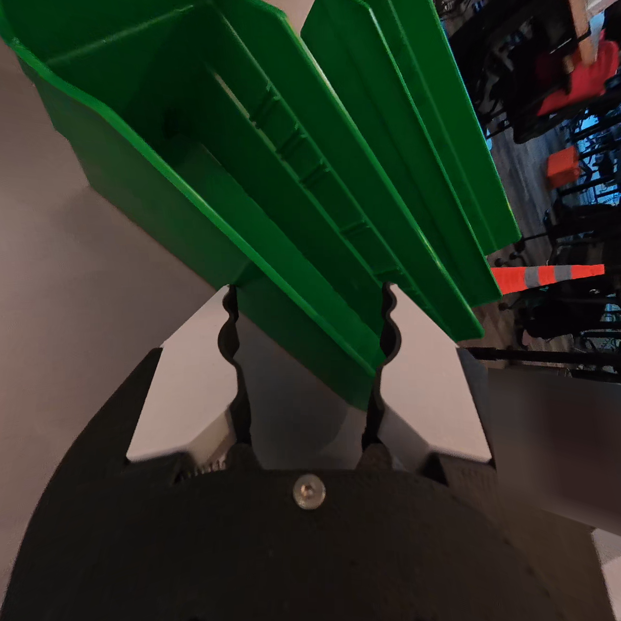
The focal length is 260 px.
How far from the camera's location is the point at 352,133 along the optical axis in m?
0.137

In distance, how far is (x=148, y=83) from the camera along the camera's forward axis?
0.136 m

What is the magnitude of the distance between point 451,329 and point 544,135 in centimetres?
548.2

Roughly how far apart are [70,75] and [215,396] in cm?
14.1

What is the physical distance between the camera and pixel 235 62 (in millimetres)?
138

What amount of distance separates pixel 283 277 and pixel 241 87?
123 millimetres

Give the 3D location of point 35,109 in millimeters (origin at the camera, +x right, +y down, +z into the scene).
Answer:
(-153, -112, 145)

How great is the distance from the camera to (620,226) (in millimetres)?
2661

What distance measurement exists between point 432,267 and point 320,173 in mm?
97

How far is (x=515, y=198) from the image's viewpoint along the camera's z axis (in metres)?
2.789

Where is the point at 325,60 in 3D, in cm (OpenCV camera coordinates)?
(1.1, -18.8, 19.7)

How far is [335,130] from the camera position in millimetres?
140

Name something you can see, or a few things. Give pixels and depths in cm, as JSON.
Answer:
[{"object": "white table", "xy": [50, 302], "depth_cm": 14.2}, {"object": "single long green bin", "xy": [151, 84], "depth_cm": 13.7}]

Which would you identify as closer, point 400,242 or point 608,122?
point 400,242

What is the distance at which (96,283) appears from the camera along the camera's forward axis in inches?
6.06

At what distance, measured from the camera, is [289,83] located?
0.134 metres

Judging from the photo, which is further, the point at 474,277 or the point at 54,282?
the point at 474,277

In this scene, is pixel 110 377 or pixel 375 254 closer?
pixel 110 377
